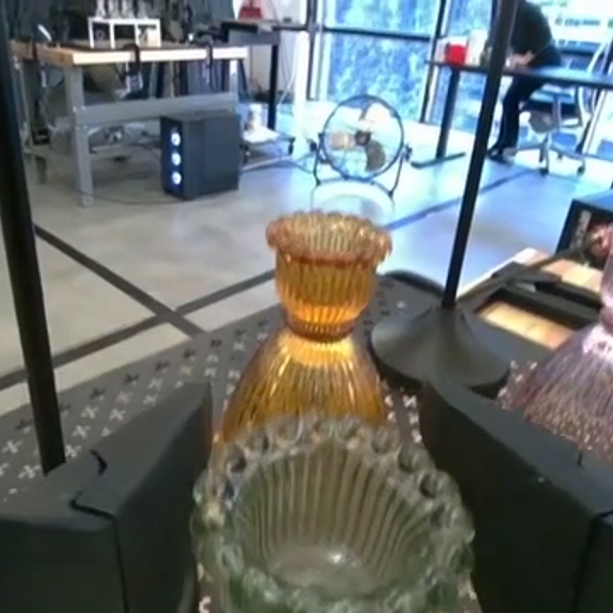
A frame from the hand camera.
The grey-green holder @ (336, 509) closer than 1 cm to the fingertips? (Y/N)
N

